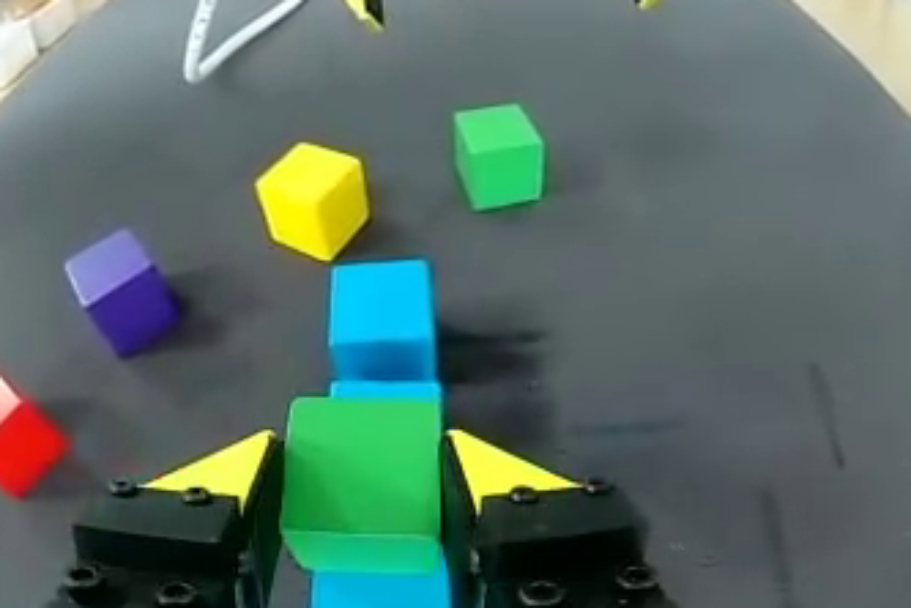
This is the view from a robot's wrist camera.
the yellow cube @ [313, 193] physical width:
0.046 metres
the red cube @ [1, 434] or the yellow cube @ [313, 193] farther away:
the yellow cube
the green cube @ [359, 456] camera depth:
0.098 metres
